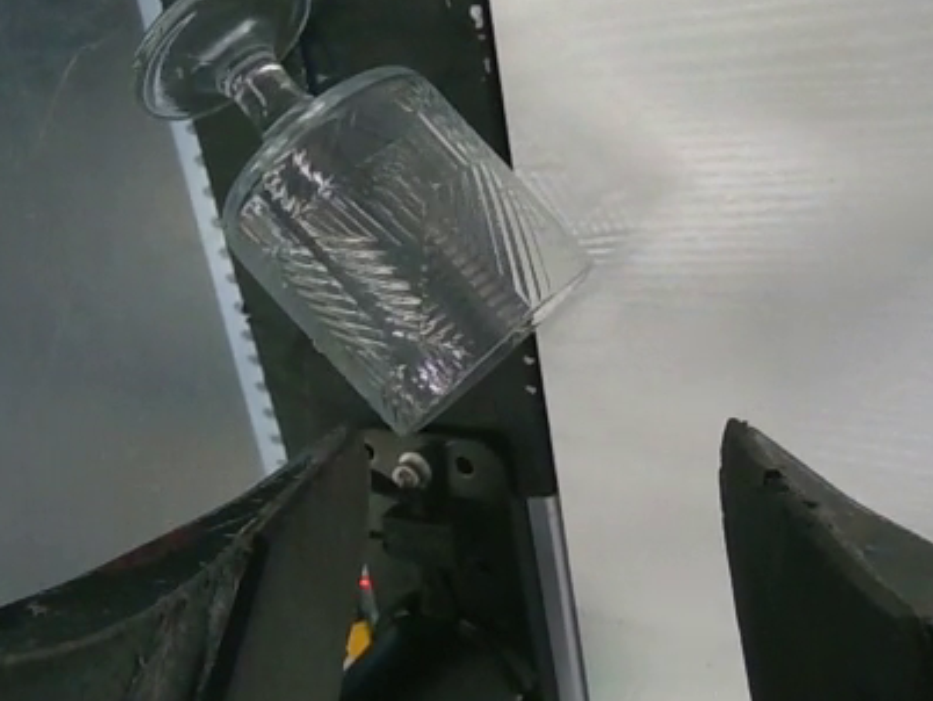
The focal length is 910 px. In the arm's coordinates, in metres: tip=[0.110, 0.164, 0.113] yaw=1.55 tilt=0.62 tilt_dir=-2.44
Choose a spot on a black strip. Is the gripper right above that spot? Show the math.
Black strip: at (488, 63)
Where the gripper would land: (725, 254)
Error right in the image ≈ -0.071 m
Error up in the image ≈ 0.043 m
Image right, in the arm's axes = (cos(yaw), sin(yaw)) = (cos(1.55), sin(1.55)) = (0.021, 1.000)
Image up, in the arm's axes = (-sin(yaw), cos(yaw)) = (-1.000, 0.021)
Move = error right · image right + error up · image up = -0.071 · (0.021, 1.000) + 0.043 · (-1.000, 0.021) = (-0.044, -0.070) m
New position = tip + move = (0.110, 0.164) + (-0.044, -0.070) = (0.066, 0.094) m
Length of the move = √((-0.044)² + (-0.070)²) = 0.083 m
Lined up (within 0.02 m)? 0.083 ≥ 0.02, so no
